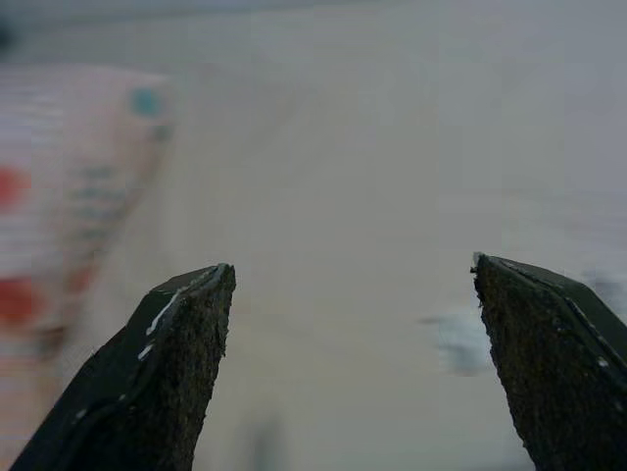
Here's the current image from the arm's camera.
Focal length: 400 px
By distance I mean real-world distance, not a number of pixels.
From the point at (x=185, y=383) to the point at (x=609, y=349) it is 7.1 cm.
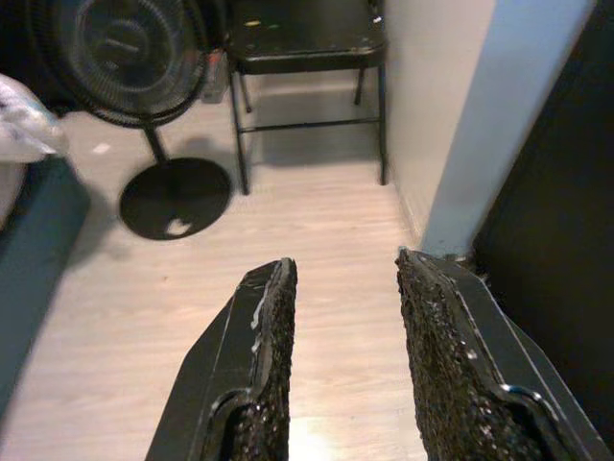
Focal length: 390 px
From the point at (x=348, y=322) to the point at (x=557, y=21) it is 65.5 cm.
